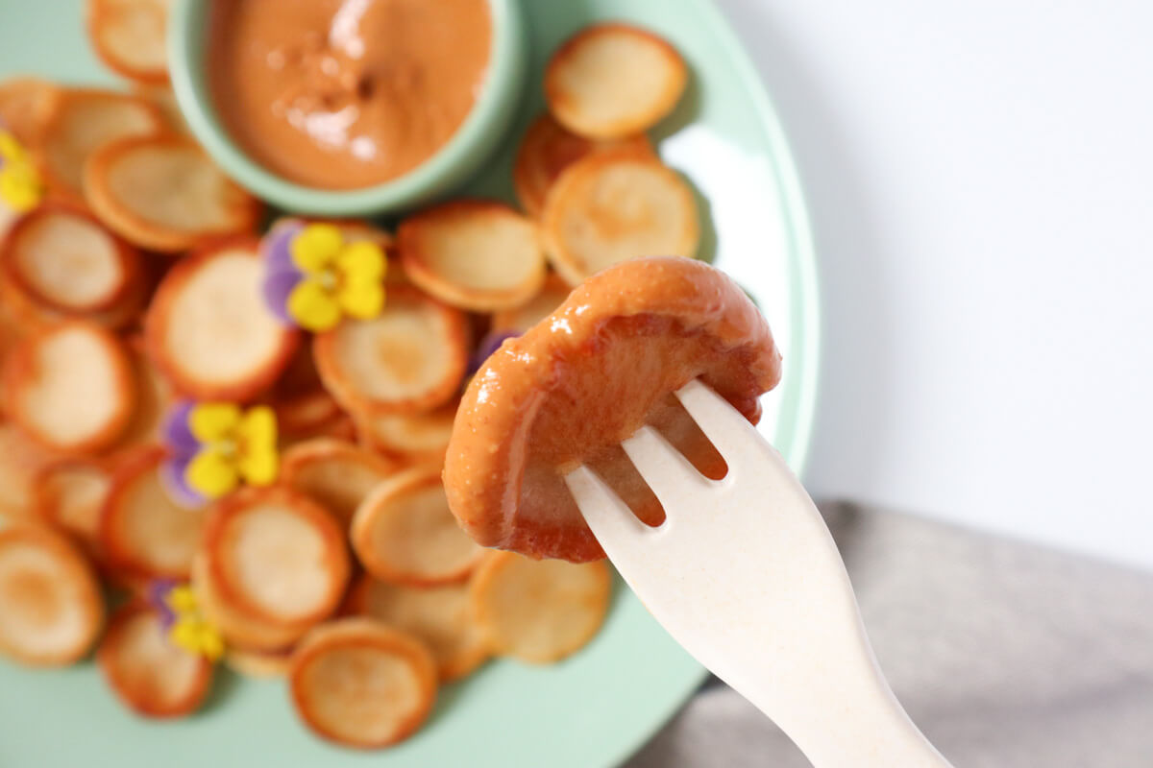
What's the span of the mini pancake at <599, 399> along its longest direction in centimeters?
=> 4.0
Teleop here, how wide is the fork tine at <603, 509> so I can set the jaws in centimeters?
=> 0.5
Checking: how far is the mini pancake at <599, 399> from my camera right now in centimeters?
=> 15.2
The edible pansy flower at <322, 276> less wide than 3 centimetres? Reply YES or NO.
=> YES.
Work out how far the mini pancake at <599, 399> is from the edible pansy flower at <322, 276>. Measure in centimeters.
=> 11.0
